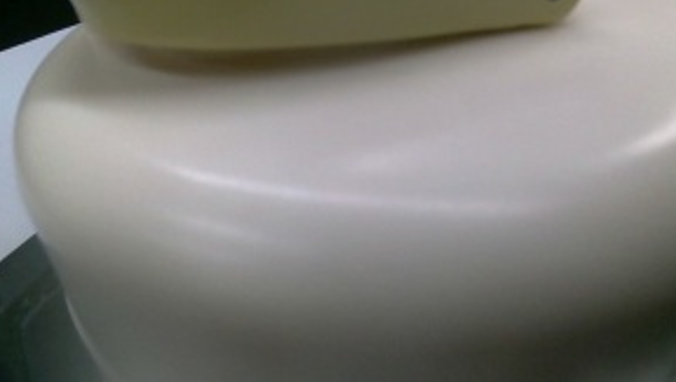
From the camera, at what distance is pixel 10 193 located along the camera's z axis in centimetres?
22.6

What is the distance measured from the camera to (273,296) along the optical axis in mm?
47

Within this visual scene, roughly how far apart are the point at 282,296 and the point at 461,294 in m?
0.016

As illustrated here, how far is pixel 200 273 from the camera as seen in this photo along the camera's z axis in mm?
48

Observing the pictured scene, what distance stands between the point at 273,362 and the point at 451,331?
0.017 m

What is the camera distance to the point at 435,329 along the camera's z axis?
0.152 feet

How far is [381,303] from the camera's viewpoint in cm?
4.6

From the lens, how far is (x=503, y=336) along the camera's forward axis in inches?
1.86

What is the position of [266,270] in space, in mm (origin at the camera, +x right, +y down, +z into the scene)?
(-7, 7, 47)

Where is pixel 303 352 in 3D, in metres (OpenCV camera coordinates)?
(-0.003, 0.015, 0.048)

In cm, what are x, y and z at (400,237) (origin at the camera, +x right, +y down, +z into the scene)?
(0.6, 0.4, 4.7)

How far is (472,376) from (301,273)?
0.019 m

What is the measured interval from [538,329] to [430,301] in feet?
0.035

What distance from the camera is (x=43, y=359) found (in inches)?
2.52

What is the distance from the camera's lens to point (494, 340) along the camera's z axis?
0.047 meters

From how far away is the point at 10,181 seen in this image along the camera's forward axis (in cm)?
23.4
